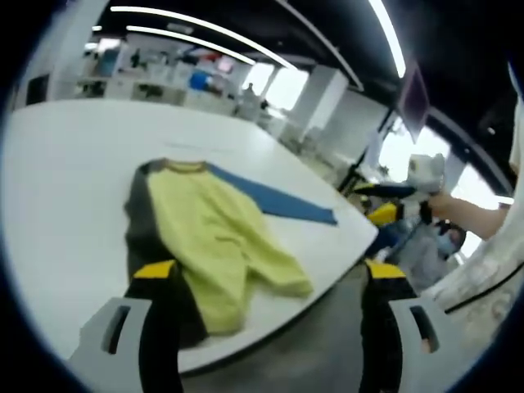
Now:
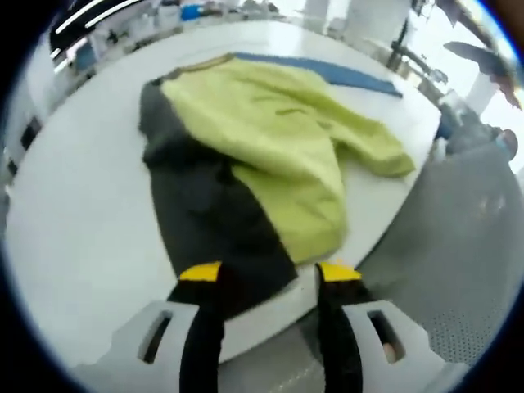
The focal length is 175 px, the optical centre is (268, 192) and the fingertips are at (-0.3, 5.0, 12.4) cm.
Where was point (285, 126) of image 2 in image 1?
[218, 250]
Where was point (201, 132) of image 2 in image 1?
[167, 238]
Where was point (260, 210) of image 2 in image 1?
[192, 298]
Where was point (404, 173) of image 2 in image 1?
[305, 292]
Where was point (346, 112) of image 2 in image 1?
[267, 247]
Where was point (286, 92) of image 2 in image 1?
[229, 220]
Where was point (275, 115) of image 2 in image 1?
[214, 239]
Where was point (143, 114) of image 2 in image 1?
[131, 197]
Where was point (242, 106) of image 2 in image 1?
[196, 222]
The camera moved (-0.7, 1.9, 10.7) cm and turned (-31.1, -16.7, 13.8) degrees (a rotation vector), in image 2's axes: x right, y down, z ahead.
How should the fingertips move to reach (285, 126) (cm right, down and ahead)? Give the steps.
Same point in image 1: (218, 250)
Lens distortion: too large to triangulate
Estimated depth ~ 16.9 cm
Right of the camera ~ 1.7 cm
Down from the camera ~ -6.7 cm
Offset = (right, down, depth) - fingertips = (1.7, -6.7, 16.9) - (-0.3, 5.0, 12.4) = (2.0, -11.7, 4.5) cm
Between the fingers? no
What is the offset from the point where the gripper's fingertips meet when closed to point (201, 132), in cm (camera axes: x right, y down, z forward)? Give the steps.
Same point in image 1: (167, 238)
Lens distortion: too large to triangulate
Estimated depth ~ 14.6 cm
Right of the camera ~ -6.2 cm
Down from the camera ~ -5.5 cm
Offset = (right, down, depth) - fingertips = (-6.2, -5.5, 14.6) - (-0.3, 5.0, 12.4) = (-5.9, -10.5, 2.2) cm
Between the fingers? no
